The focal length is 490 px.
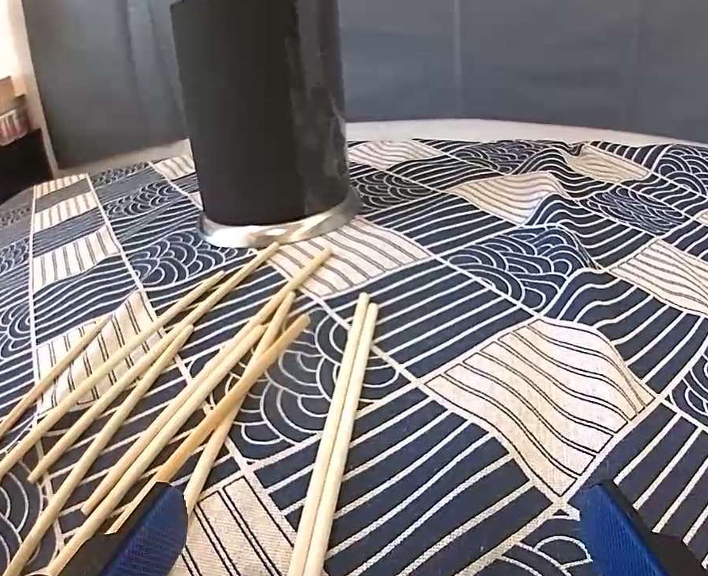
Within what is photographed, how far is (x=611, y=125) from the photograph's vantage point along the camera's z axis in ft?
1.659

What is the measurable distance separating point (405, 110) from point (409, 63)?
2.21 inches

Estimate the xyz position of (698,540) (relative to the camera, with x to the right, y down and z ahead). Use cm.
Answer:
(10.9, 7.6, 11.0)

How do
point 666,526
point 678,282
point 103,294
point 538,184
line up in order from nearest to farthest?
point 666,526 → point 678,282 → point 103,294 → point 538,184

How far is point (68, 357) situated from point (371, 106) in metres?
0.439

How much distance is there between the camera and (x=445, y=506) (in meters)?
0.137

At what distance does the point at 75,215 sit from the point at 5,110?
327 millimetres

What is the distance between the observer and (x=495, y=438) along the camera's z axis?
0.520 ft

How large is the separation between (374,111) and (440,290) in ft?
1.205

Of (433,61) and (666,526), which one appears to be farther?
(433,61)

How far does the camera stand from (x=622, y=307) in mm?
219

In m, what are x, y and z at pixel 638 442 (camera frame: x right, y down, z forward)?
(0.103, 0.053, 0.148)

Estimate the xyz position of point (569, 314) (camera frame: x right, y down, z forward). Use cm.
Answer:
(10.0, 1.0, 21.1)

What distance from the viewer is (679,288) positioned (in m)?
0.230

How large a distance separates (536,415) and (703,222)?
0.272 metres

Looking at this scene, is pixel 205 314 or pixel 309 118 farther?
pixel 309 118

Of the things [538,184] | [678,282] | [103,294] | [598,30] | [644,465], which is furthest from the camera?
[598,30]

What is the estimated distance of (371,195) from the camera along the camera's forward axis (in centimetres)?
36.1

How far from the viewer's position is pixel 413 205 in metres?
0.339

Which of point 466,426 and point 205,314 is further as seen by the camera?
point 205,314

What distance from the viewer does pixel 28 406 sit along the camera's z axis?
0.191 meters

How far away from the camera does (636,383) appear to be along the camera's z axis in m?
0.173

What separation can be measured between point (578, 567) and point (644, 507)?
3.4 cm
